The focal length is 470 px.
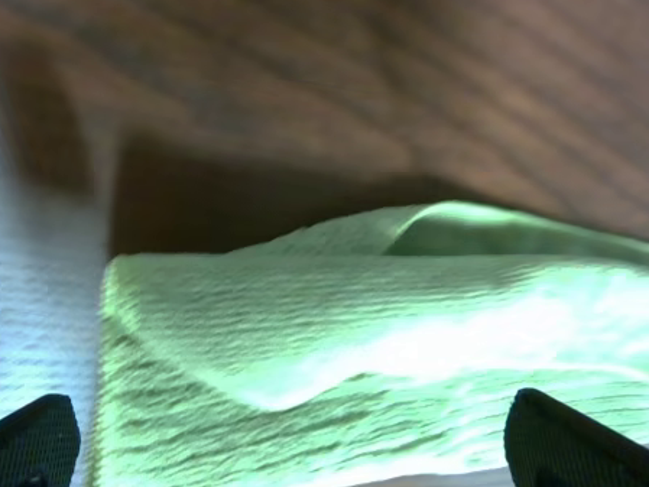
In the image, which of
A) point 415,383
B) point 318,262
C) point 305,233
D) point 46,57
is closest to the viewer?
point 46,57

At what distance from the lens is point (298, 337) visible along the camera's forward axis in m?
0.128

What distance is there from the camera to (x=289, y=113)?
14.5cm

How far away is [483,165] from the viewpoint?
191 mm

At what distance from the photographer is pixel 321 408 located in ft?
0.556

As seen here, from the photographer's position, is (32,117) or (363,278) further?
(363,278)

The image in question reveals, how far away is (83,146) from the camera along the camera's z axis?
0.119 metres

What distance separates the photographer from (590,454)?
0.071 metres

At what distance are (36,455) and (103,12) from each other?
0.102m

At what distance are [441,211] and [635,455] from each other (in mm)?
121

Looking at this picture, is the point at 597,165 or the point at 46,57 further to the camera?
the point at 597,165

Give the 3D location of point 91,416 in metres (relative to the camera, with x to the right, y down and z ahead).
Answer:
(-0.076, 0.056, 0.145)

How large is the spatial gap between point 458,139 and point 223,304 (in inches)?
4.40

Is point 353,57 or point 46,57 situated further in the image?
point 353,57

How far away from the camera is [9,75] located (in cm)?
10.6

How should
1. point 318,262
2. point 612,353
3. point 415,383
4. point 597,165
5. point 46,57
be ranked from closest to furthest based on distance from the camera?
1. point 46,57
2. point 318,262
3. point 415,383
4. point 597,165
5. point 612,353

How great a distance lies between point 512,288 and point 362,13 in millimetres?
108

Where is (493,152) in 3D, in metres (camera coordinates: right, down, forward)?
(0.066, -0.036, 0.191)

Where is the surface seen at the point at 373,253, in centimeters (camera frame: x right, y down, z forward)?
(1.6, 0.3, 16.2)

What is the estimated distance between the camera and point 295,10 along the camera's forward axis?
0.135 meters

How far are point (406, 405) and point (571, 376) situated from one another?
0.112 m

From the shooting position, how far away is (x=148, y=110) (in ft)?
0.408

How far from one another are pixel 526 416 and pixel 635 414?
0.249 metres
